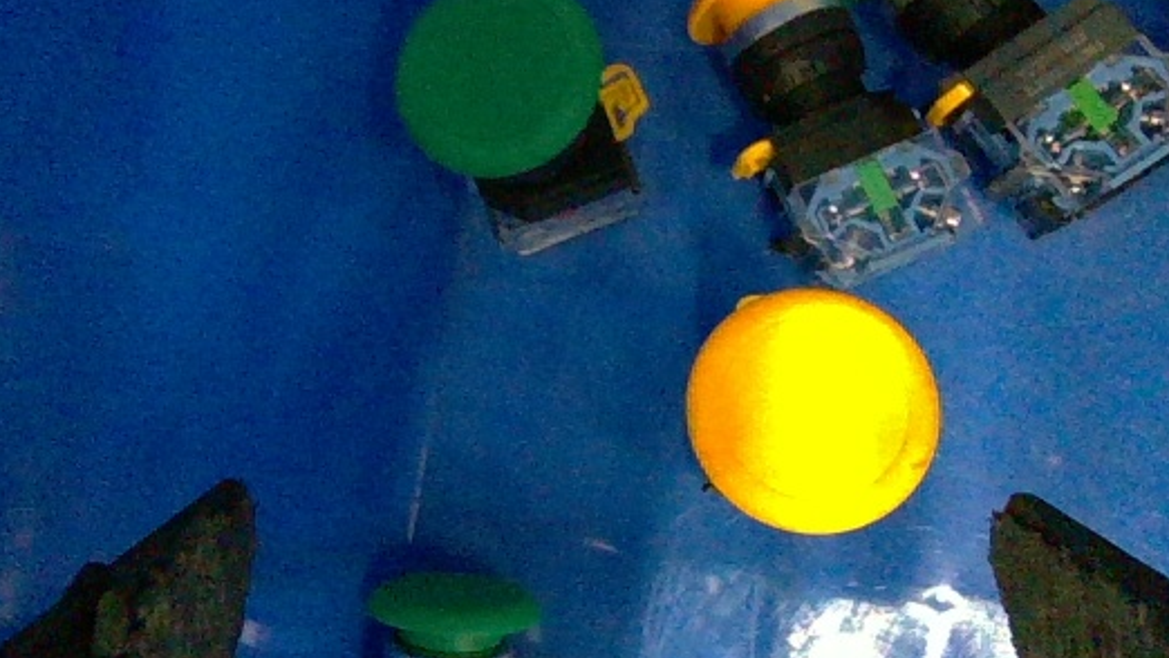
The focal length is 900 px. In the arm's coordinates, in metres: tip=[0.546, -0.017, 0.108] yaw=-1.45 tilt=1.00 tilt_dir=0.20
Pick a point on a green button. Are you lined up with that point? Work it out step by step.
Green button: pixel (455, 630)
Where the gripper would land if lowered straight down: (623, 638)
Offset right in the image ≈ -0.034 m
Offset up in the image ≈ -0.002 m
Image right, in the arm's axes = (cos(yaw), sin(yaw)) = (cos(-1.45), sin(-1.45)) = (0.121, -0.993)
Image up, in the arm's axes = (-sin(yaw), cos(yaw)) = (0.993, 0.121)
Move = offset right · image right + offset up · image up = -0.034 · (0.121, -0.993) + (-0.002) · (0.993, 0.121) = (-0.006, 0.034) m
New position = tip + move = (0.546, -0.017) + (-0.006, 0.034) = (0.540, 0.017) m
Length of the move = √((-0.006)² + 0.034²) = 0.035 m
Lined up (within 0.02 m)? 0.035 ≥ 0.02, so no
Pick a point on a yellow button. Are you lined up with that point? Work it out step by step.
Yellow button: pixel (814, 412)
Where the gripper would land if lowered straight down: (623, 638)
Offset right in the image ≈ 0.031 m
Offset up in the image ≈ 0.023 m
Image right, in the arm's axes = (cos(yaw), sin(yaw)) = (cos(-1.45), sin(-1.45)) = (0.121, -0.993)
Image up, in the arm's axes = (-sin(yaw), cos(yaw)) = (0.993, 0.121)
Move = offset right · image right + offset up · image up = 0.031 · (0.121, -0.993) + 0.023 · (0.993, 0.121) = (0.027, -0.028) m
New position = tip + move = (0.546, -0.017) + (0.027, -0.028) = (0.573, -0.045) m
Length of the move = √(0.027² + (-0.028)²) = 0.039 m
Lined up (within 0.02 m)? 0.039 ≥ 0.02, so no
